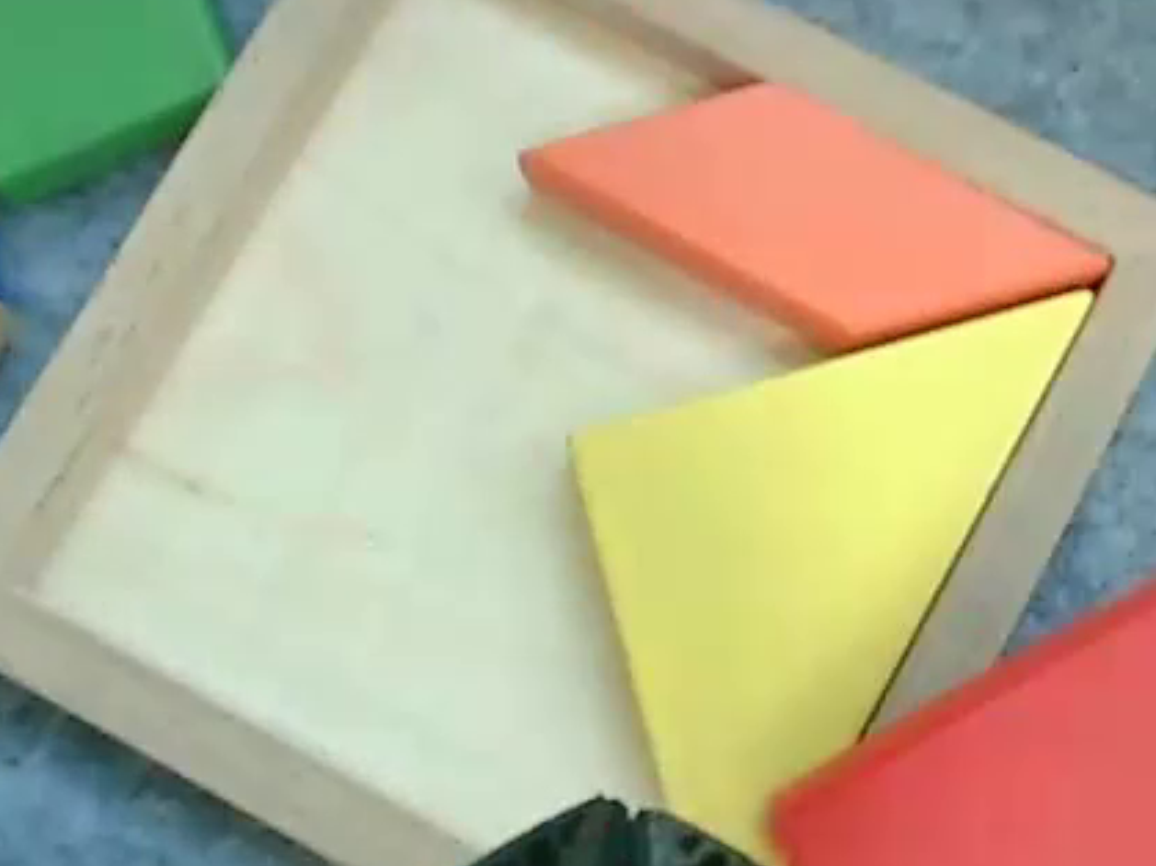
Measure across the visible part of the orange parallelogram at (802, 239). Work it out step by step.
Real size ≈ 3.2 cm
Edge pixels: (762, 315), (863, 125)
Apparent size = sqrt((863 - 762)^2 + (315 - 125)^2) = 215 px
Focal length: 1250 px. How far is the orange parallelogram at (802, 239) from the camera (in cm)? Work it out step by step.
Distance from the camera = focal length * real size / apparent size = 1250 * 3.2 / 215 = 18.6 cm
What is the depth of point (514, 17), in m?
0.193
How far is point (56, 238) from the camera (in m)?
0.189
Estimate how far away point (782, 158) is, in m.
0.183
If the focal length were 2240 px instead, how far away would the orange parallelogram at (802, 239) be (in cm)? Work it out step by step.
Distance from the camera = focal length * real size / apparent size = 2240 * 3.2 / 215 = 33.3 cm
